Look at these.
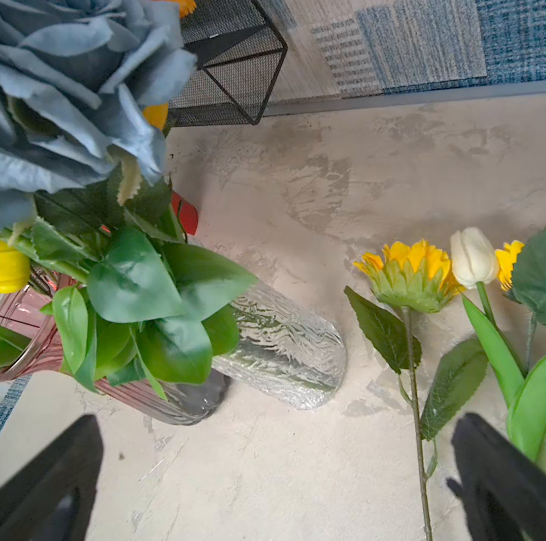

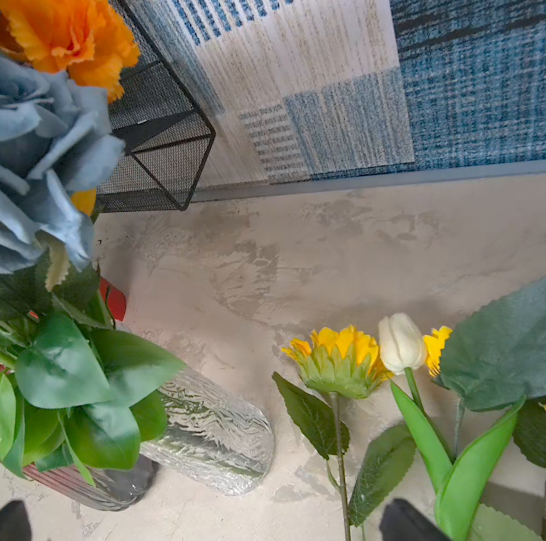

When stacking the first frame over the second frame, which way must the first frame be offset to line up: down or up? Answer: Down.
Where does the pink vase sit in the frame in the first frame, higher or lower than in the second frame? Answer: Higher.
